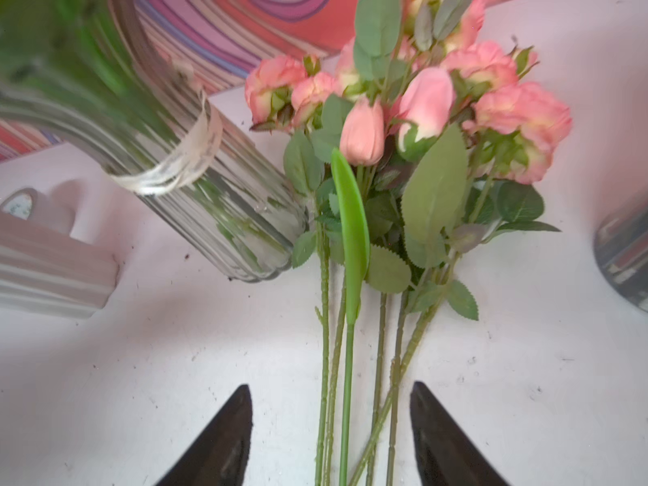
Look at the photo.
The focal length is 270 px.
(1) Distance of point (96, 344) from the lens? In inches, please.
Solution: I'd estimate 12.3 inches.
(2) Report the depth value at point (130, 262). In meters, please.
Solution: Roughly 0.343 meters.
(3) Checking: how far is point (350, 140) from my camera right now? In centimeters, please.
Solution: Point (350, 140) sits about 20.3 centimeters away.
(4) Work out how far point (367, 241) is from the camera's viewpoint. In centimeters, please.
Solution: The depth is 19.9 centimeters.
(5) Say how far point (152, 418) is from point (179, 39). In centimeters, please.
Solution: They're about 45.0 centimeters apart.
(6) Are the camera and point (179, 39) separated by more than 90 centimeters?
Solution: No
